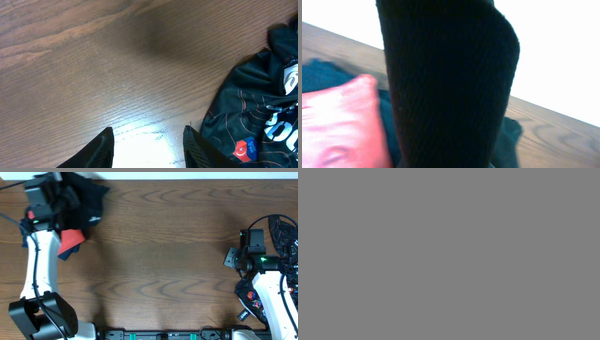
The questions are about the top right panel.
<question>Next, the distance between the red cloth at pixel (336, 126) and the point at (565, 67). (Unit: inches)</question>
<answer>Roughly 19.5 inches.</answer>
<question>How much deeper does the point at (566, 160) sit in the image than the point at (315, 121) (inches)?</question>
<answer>Roughly 9.4 inches.</answer>
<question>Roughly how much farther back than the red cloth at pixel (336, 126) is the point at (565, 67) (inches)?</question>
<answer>Roughly 6.4 inches.</answer>
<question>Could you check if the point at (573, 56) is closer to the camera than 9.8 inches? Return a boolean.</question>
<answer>False</answer>
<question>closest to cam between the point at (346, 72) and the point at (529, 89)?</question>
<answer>The point at (346, 72).</answer>
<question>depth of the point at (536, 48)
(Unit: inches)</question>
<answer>Roughly 13.9 inches.</answer>
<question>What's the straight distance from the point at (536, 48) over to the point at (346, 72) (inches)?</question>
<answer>Roughly 17.9 inches.</answer>
